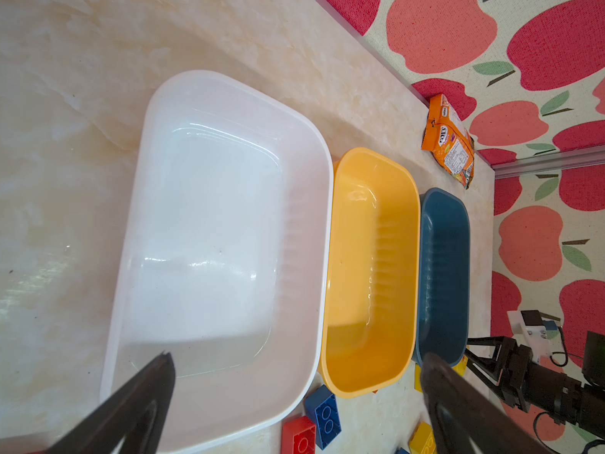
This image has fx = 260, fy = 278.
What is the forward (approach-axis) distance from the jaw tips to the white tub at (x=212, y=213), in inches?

Approximately 6.4 inches

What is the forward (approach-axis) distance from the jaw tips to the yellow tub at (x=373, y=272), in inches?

Approximately 9.6 inches

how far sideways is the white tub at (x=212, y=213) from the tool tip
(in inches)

Left by 3.0 inches

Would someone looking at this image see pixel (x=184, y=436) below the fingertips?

Yes

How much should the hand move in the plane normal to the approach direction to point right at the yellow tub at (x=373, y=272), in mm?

Right by 116 millimeters, then down by 149 millimeters

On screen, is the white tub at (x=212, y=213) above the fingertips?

Yes

